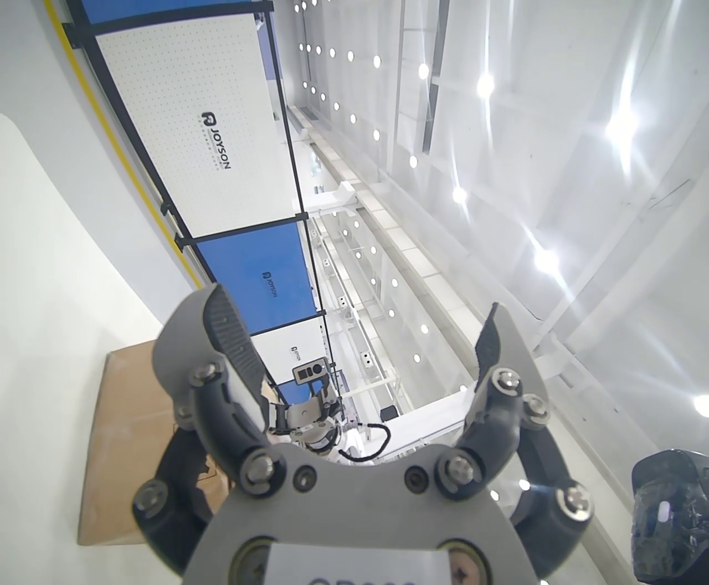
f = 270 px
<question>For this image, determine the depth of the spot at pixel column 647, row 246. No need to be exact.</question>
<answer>372 centimeters.</answer>
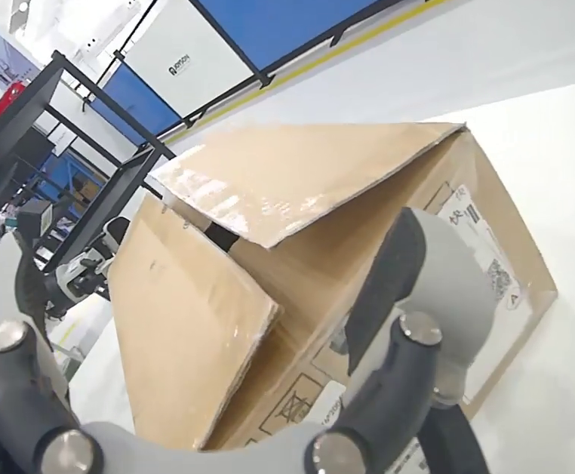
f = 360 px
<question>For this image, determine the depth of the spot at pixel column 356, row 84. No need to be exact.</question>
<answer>207 centimeters.</answer>
